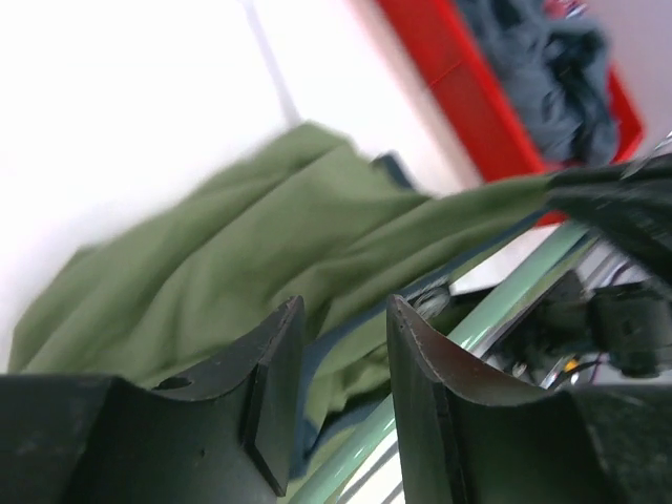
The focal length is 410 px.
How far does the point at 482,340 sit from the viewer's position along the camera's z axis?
0.624 ft

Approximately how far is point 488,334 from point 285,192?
0.163 m

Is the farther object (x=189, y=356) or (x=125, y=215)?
(x=125, y=215)

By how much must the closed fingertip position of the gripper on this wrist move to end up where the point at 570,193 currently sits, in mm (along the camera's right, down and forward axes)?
(113, -48, 52)

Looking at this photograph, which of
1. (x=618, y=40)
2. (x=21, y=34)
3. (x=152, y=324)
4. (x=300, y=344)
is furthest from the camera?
(x=618, y=40)

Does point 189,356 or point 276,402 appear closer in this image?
point 276,402

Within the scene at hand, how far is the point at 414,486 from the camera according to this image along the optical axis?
87 millimetres

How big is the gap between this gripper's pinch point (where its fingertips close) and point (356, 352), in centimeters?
10.9

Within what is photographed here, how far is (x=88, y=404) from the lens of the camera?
0.033 meters

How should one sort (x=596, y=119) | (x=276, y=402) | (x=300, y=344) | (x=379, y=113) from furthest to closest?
1. (x=596, y=119)
2. (x=379, y=113)
3. (x=300, y=344)
4. (x=276, y=402)

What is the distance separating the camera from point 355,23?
0.428 metres

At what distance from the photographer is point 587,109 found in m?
0.449

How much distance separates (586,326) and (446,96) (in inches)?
11.30

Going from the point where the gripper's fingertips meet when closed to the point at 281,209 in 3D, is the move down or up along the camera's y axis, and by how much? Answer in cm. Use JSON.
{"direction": "up", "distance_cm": 4.9}

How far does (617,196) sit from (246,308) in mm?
211

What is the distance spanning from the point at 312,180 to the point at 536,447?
269 millimetres

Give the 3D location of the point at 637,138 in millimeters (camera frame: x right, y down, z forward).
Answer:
(406, -157, 555)

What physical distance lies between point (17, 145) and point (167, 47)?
13.1 centimetres

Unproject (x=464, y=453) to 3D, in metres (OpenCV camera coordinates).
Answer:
(0.017, 0.028, 0.056)

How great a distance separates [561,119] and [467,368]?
0.445 meters

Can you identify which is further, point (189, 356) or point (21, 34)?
point (21, 34)

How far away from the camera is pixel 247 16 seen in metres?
0.360

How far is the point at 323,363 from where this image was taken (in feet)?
0.786

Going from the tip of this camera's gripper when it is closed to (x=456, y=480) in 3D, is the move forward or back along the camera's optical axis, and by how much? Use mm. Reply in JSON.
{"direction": "back", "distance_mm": 88}

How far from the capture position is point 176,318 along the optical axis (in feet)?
0.807

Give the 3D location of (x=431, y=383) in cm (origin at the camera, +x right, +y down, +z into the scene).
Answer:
(1.6, 2.3, 7.2)

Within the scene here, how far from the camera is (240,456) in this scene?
6.3 centimetres
